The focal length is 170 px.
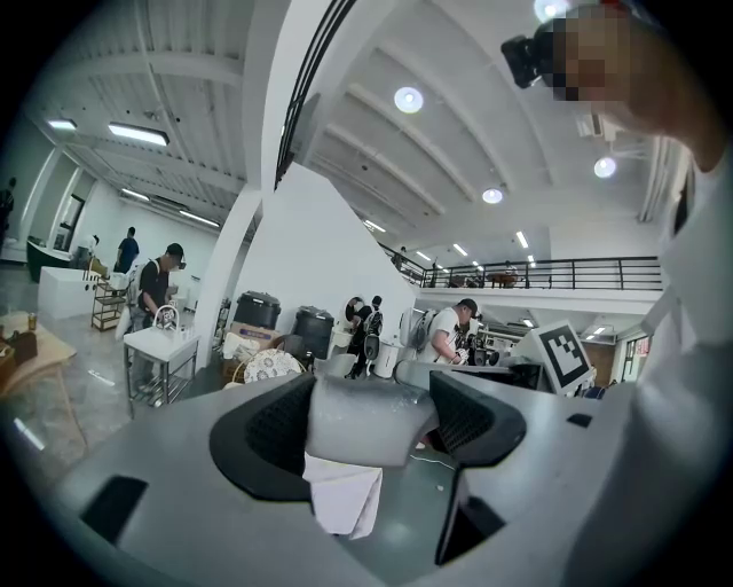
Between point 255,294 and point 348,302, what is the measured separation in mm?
1776

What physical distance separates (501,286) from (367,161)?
241.23 inches

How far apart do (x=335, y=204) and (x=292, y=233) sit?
3.527 ft

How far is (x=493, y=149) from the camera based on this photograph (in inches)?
124.22

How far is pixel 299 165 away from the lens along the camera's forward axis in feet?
9.33

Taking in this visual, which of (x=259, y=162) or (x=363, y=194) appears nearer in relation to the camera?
(x=259, y=162)

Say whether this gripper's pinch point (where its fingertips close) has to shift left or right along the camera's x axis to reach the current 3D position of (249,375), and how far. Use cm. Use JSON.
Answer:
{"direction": "left", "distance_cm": 83.4}

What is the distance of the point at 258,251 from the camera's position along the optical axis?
2573 millimetres

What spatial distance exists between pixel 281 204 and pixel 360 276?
6.790ft

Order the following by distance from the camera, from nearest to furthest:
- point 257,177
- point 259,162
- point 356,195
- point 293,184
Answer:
point 259,162
point 257,177
point 293,184
point 356,195

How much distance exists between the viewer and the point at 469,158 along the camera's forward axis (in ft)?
12.87

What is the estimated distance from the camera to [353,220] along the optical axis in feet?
11.50

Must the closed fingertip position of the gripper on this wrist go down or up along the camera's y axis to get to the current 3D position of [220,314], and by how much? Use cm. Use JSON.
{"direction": "down", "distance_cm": 42.5}

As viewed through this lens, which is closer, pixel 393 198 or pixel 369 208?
pixel 393 198

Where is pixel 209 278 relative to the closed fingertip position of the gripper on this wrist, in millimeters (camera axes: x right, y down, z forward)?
(-1828, -201, 1441)

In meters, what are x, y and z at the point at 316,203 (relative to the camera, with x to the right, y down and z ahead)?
(-1.017, -1.699, 3.074)

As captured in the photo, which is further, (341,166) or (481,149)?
(341,166)

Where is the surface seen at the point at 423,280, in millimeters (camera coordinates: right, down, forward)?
(2269, -449, 7072)

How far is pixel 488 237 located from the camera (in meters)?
5.43

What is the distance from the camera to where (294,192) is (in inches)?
111.93

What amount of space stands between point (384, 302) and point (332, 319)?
1.67 m

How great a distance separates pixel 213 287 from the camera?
158.3cm

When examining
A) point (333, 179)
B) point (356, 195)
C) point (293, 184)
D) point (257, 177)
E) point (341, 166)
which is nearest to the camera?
point (257, 177)

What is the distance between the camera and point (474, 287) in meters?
5.62

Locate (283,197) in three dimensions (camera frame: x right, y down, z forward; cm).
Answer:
(-155.8, -169.9, 274.1)

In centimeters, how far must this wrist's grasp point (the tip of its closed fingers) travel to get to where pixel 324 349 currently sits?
259.0

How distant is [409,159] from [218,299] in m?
6.14
